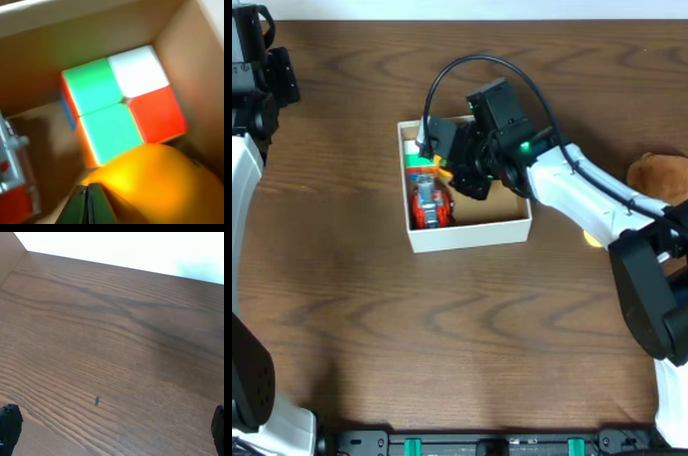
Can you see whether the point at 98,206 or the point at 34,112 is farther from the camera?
The point at 34,112 sits farther back.
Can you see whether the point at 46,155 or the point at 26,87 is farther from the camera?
The point at 46,155 sits farther back.
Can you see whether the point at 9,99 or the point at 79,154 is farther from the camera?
The point at 79,154 sits farther back.
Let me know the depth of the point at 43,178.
About 14.4 cm.
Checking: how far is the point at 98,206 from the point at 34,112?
The distance is about 9.5 cm.
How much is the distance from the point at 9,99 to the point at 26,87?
About 1.3 cm.
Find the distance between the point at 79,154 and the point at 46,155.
About 2.1 cm, straight-line.
